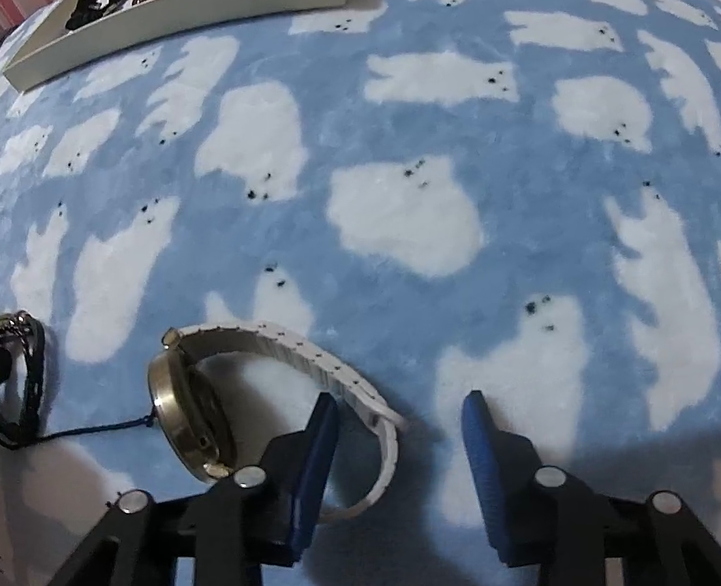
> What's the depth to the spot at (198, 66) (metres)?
0.200 metres
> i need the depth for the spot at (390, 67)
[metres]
0.179 metres
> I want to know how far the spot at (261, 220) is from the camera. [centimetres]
15.4 centimetres
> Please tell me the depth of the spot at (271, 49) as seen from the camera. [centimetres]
19.6 centimetres
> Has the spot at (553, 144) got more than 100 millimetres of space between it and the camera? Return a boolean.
true
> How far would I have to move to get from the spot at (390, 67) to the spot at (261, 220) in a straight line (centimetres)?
10.3 centimetres
